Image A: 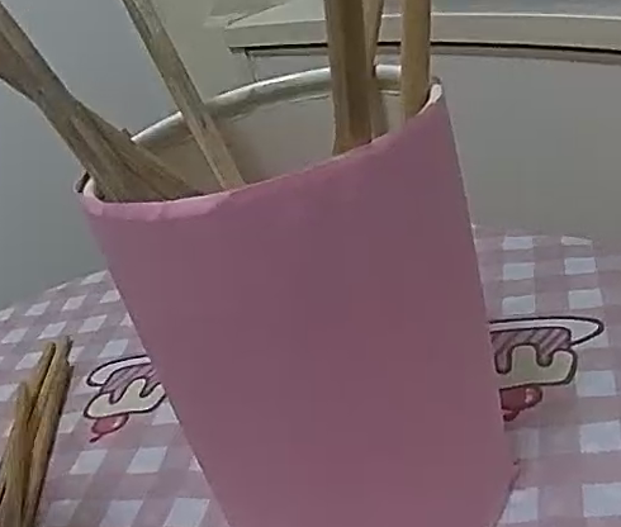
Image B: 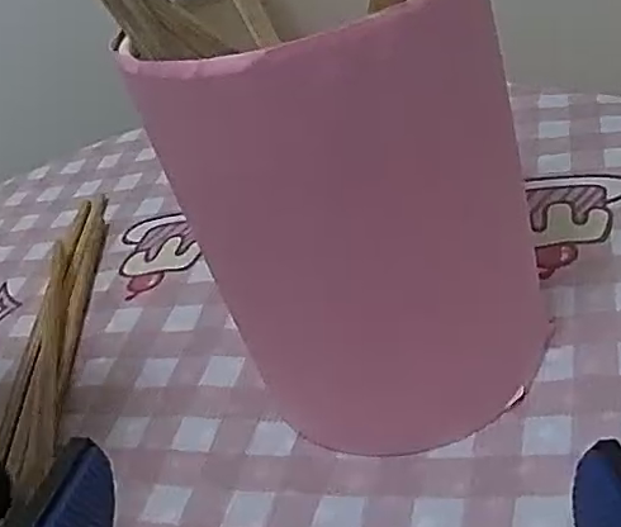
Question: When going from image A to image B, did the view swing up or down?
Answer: down

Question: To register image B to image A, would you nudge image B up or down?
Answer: down

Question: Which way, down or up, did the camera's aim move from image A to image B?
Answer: down

